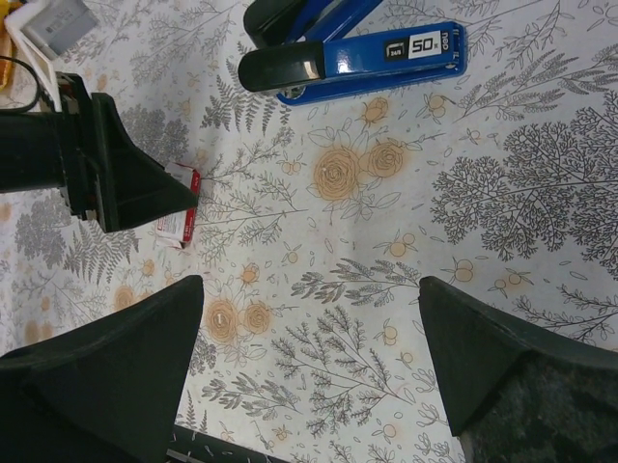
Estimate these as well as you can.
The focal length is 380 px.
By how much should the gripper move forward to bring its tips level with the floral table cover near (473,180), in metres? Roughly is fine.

0.11 m

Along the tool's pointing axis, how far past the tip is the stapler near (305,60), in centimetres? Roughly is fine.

17 cm

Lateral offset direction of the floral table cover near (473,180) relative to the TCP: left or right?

Right

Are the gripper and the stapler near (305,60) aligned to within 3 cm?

Yes

